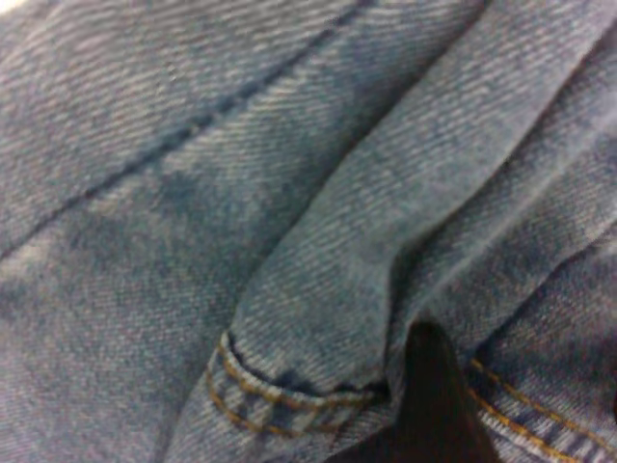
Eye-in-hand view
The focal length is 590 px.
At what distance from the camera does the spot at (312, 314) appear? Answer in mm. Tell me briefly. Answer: Around 89 millimetres.
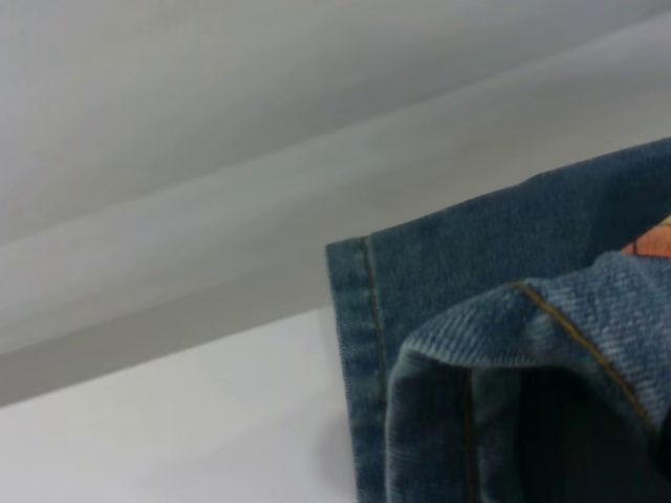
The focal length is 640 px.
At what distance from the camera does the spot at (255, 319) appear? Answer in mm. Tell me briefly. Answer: Around 270 millimetres.
